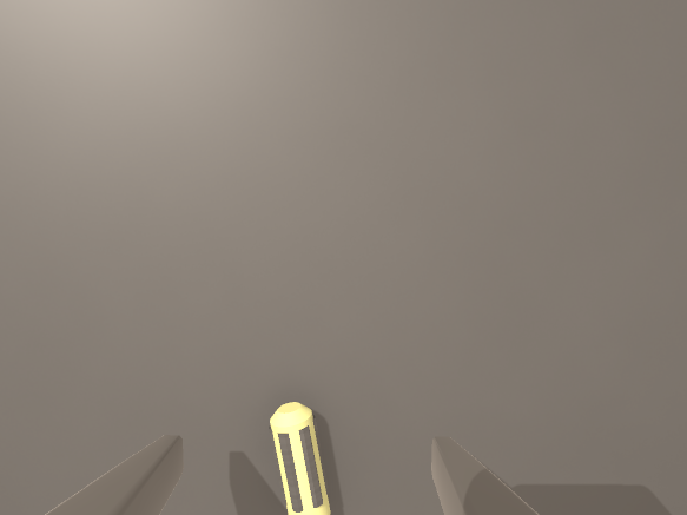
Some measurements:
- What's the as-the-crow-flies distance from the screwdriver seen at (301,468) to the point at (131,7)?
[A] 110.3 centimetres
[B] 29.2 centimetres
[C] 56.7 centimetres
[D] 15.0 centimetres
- D
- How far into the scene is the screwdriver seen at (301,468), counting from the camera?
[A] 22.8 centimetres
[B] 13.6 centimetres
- B
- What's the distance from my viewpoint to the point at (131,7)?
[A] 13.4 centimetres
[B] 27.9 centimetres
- A
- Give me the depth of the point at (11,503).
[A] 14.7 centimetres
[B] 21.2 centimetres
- A
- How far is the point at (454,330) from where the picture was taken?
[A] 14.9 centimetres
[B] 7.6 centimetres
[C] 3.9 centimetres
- A
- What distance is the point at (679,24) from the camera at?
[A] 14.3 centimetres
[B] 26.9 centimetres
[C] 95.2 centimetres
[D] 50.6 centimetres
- A
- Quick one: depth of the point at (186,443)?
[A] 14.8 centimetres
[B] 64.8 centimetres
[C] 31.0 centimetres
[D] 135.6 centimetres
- A
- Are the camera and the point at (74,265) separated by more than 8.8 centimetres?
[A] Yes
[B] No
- A
